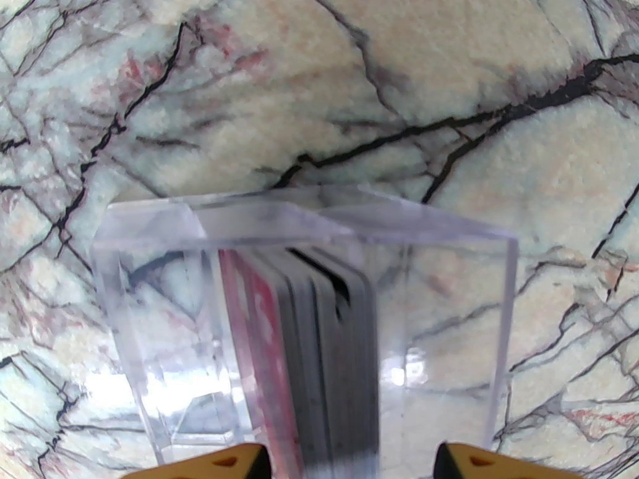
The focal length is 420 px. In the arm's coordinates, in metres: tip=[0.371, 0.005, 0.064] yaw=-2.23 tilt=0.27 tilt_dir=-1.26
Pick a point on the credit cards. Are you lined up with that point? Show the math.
Credit cards: pixel (333, 339)
Where the gripper would land: (366, 431)
Offset right in the image ~ -0.007 m
Offset up in the image ~ 0.029 m
Image right, in the arm's axes = (cos(yaw), sin(yaw)) = (cos(-2.23), sin(-2.23)) = (-0.612, -0.790)
Image up, in the arm's axes = (-sin(yaw), cos(yaw)) = (0.790, -0.612)
Move = offset right * image right + offset up * image up = -0.007 * (-0.612, -0.790) + 0.029 * (0.790, -0.612) = (0.027, -0.012) m
Goal = tip + move = (0.371, 0.005) + (0.027, -0.012) = (0.398, -0.007) m
Length of the move = sqrt(0.027**2 + (-0.012)**2) = 0.030 m
Lined up (within 0.02 m)? 0.030 >= 0.02, so no
